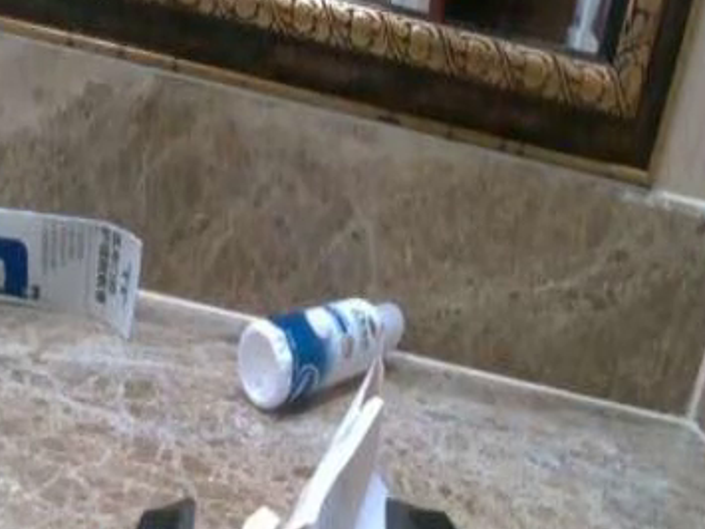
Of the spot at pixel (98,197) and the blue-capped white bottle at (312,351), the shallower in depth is the blue-capped white bottle at (312,351).
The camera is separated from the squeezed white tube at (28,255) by 15.3 inches.
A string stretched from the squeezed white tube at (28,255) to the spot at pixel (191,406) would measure 5.5 inches.
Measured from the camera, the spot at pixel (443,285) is 19.3 inches away.
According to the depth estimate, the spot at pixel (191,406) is 13.7 inches from the camera.
